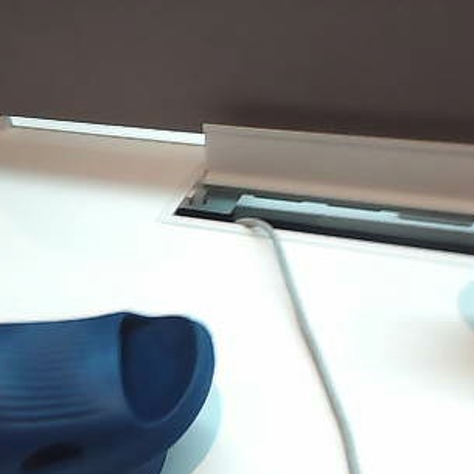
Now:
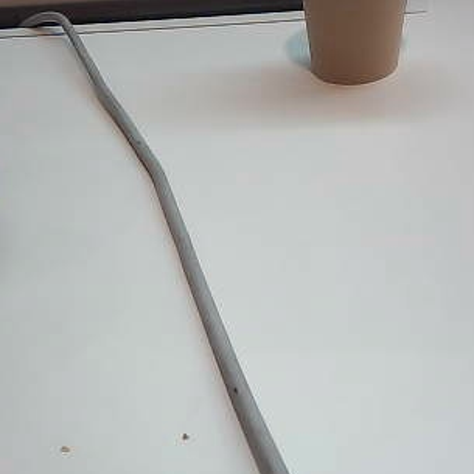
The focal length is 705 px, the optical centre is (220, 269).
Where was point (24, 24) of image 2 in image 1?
[239, 221]
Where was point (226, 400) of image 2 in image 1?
out of view
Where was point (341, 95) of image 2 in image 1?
out of view
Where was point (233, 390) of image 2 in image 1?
out of view
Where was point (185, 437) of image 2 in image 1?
out of view
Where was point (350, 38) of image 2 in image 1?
out of view
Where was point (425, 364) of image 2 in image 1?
out of view
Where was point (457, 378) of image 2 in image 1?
out of view
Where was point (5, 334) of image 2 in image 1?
out of view
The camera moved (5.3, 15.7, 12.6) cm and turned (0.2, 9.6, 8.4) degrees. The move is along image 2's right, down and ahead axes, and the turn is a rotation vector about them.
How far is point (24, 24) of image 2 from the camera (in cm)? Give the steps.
In image 1: (239, 221)
Lens distortion: small
Without the rotation = (239, 221) rotated by (-0.2, -9.6, -8.4) degrees = (113, 229)
Parallax in y = 229 - 24 = 205 px
Pixels from centre = 229 - 269 = -40 px
Depth = (focal length × move down - pixels from centre × move ahead) / parallax = (705 × 15.7 - (-40) × 12.6) / 205 = (11068.5 - (-504)) / 205 = 11572.5 / 205 = 56.5 cm
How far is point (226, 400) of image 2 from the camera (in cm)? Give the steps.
In image 1: out of view, so can't triangulate
Depth ≈ 25.5 cm
